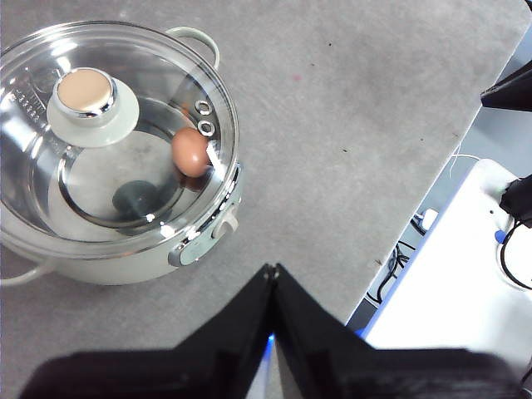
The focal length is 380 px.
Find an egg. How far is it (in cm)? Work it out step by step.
Position in the image: (190, 152)
Opposite edges: (189, 127), (192, 178)
Size in pixels = √((192 − 189)² + (178 − 127)²) = 51 px
True size ≈ 5.8 cm
Depth = focal length × true size ÷ size in pixels = 380 × 5.8 ÷ 51 = 43.2 cm
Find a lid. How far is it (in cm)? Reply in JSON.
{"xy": [125, 166], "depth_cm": 45.4}
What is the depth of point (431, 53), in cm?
62.5
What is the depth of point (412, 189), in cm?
53.2
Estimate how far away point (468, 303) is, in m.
0.487
